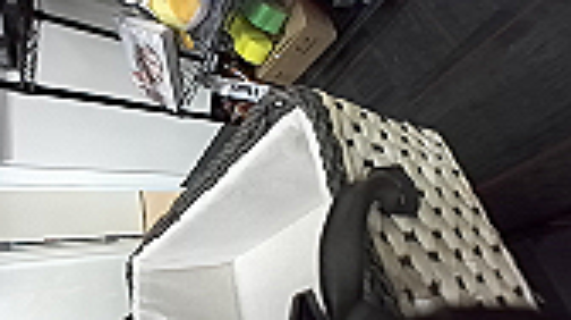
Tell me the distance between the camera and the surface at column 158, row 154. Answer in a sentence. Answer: The distance from the camera to the surface at column 158, row 154 is 181.2cm.
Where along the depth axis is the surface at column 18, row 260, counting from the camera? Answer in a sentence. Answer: The surface at column 18, row 260 appears at a camera distance of 242.9cm.
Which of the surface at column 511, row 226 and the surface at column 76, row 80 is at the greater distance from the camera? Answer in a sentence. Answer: Between the surface at column 511, row 226 and the surface at column 76, row 80, the more distant from the lens is the surface at column 76, row 80.
